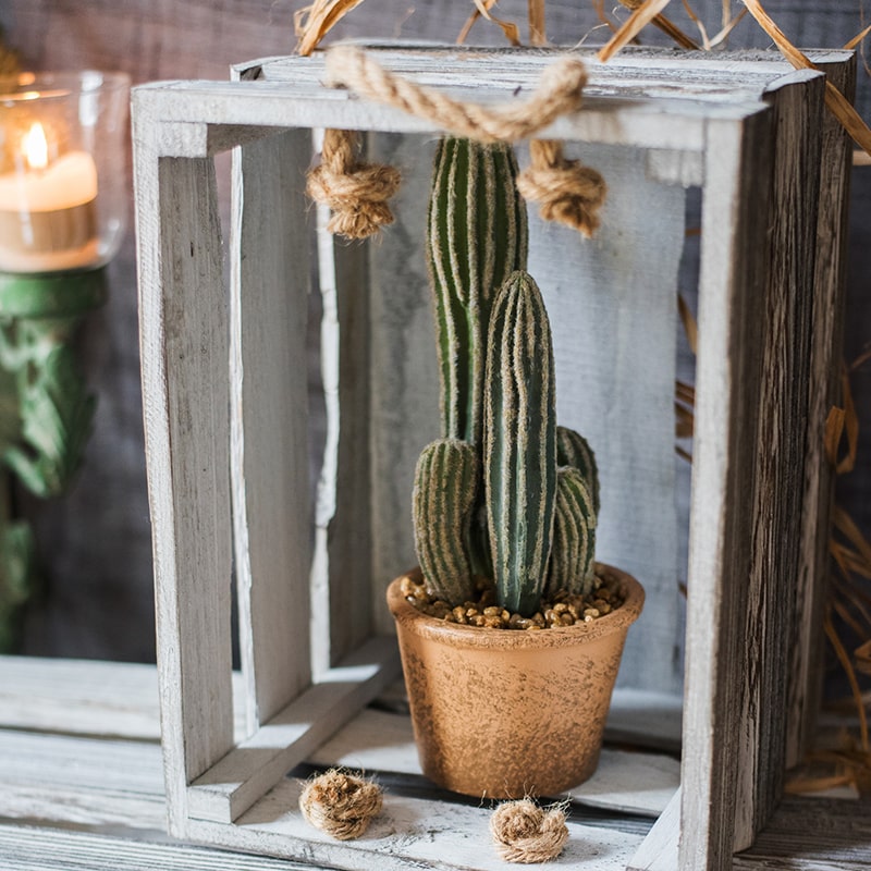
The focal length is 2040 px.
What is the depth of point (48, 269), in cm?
94.8
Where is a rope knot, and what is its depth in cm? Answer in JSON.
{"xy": [352, 187], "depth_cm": 79.6}
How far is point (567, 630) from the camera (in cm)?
81.7
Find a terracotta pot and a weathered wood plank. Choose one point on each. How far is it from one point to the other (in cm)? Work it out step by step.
Terracotta pot: at (510, 697), depth ≈ 82.6 cm
Weathered wood plank: at (779, 453), depth ≈ 78.7 cm
Offset in the image plane ≈ 14.3 cm
Depth offset = 82.6 - 78.7 = 3.9 cm
Distance = sqrt(offset in the image plane^2 + depth offset^2) = sqrt(14.3^2 + 3.9^2) = 14.8 cm
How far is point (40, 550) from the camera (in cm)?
108.4
